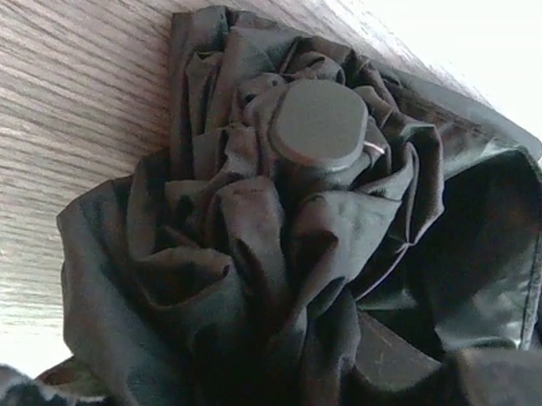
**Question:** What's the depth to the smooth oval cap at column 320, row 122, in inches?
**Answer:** ~3.6 inches

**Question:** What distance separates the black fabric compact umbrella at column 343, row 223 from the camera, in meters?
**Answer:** ~0.091 meters

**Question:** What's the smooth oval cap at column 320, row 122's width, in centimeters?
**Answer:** ~1.6 centimeters

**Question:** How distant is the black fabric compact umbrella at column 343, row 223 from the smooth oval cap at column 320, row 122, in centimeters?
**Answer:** ~1.8 centimeters

